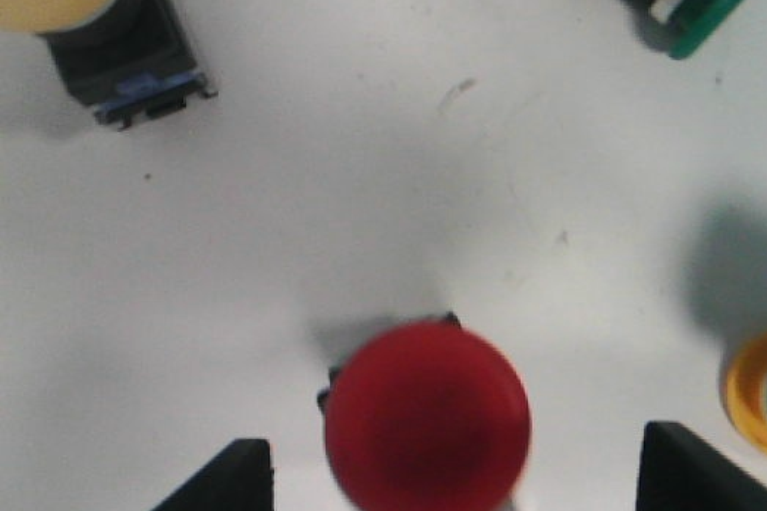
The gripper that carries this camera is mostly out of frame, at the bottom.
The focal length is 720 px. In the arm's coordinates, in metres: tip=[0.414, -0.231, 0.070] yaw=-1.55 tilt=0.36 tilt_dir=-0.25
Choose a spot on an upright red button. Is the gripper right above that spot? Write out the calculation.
Upright red button: at (426, 426)
Spot straight below the gripper: (452, 470)
Error right in the image ≈ -0.005 m
Error up in the image ≈ 0.008 m
Image right, in the arm's axes = (cos(yaw), sin(yaw)) = (cos(-1.55), sin(-1.55)) = (0.021, -1.000)
Image up, in the arm's axes = (-sin(yaw), cos(yaw)) = (1.000, 0.021)
Move = error right * image right + error up * image up = -0.005 * (0.021, -1.000) + 0.008 * (1.000, 0.021) = (0.008, 0.005) m
New position = tip + move = (0.414, -0.231) + (0.008, 0.005) = (0.422, -0.226) m
Length of the move = sqrt(0.008^2 + 0.005^2) = 0.009 m
Lined up (within 0.02 m)? 0.009 < 0.02, so yes
